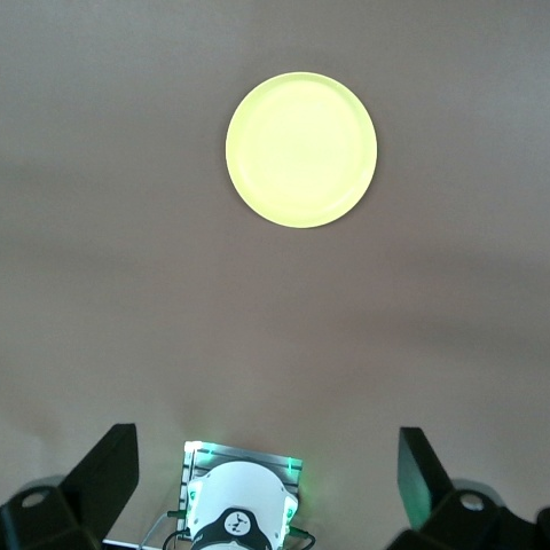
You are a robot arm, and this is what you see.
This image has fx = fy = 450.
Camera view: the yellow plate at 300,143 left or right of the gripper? right
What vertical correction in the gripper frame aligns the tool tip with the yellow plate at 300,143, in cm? 17.9 centimeters up
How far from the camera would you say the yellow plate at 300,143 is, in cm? 55.1 centimeters
